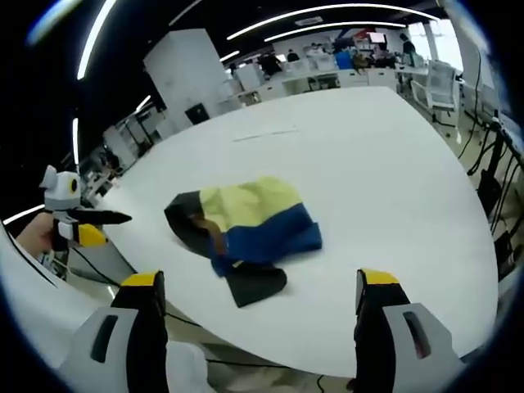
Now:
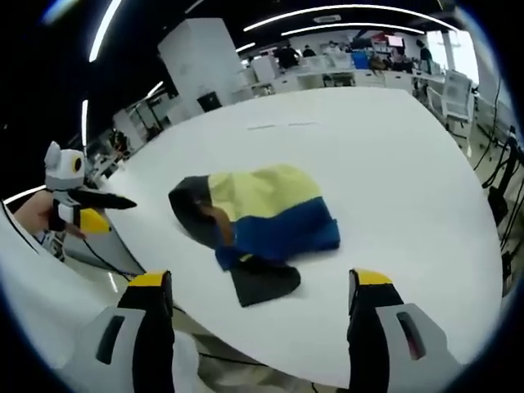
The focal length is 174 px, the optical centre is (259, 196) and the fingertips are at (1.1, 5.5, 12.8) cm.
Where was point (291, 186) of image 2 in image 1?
[273, 196]
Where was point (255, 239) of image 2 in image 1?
[245, 246]
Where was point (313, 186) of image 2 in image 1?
[294, 194]
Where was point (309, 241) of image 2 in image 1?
[292, 244]
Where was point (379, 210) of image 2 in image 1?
[359, 210]
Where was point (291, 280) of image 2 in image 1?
[278, 280]
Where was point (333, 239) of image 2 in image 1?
[315, 241]
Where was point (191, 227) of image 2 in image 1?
[187, 239]
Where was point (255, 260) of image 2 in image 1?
[247, 265]
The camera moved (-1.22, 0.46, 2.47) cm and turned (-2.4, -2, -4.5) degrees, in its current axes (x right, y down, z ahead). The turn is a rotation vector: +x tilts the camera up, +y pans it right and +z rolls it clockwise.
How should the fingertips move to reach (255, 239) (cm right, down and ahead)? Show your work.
Same point in image 1: (245, 246)
Lens distortion: small
Without the rotation = (245, 246) rotated by (2.4, 2, 4.5) degrees = (248, 237)
Parallax in x = 248 − 255 = -7 px, too small to triangulate
Estimated depth ≈ 21.4 cm
Right of the camera = (x − centre x) × depth / focal length = (255 − 259) × 21.4 / 174 = -0.5 cm
Down from the camera = (y − centre y) × depth / focal length = (239 − 196) × 21.4 / 174 = 5.3 cm
From the fingertips = (right, down, depth) − fingertips = (-0.5, 5.3, 21.4) − (1.1, 5.5, 12.8) = (-1.6, -0.2, 8.6) cm
Would the fingertips close on that exact spot? no
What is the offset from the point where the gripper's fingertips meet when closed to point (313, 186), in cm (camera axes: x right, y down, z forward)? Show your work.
Same point in image 1: (294, 194)
Lens distortion: too large to triangulate
Estimated depth ≈ 22.5 cm
Right of the camera ≈ 7.3 cm
Down from the camera ≈ -1.4 cm
From the fingertips = (right, down, depth) − fingertips = (7.3, -1.4, 22.5) − (1.1, 5.5, 12.8) = (6.2, -6.9, 9.7) cm
Would the fingertips close on that exact spot? no
